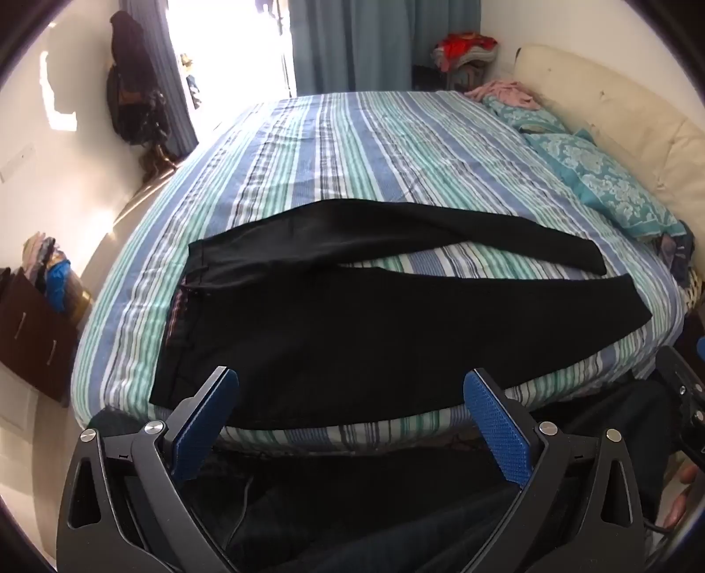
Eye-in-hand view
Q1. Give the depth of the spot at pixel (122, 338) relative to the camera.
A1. 0.370 m.

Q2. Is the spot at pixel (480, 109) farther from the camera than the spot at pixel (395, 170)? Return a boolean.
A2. True

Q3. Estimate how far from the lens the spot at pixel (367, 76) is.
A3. 1.780 m.

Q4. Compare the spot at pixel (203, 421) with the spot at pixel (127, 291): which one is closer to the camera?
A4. The spot at pixel (203, 421).

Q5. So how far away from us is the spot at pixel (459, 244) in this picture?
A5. 0.470 m.

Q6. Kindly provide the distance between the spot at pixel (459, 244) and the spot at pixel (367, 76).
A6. 2.182 m.

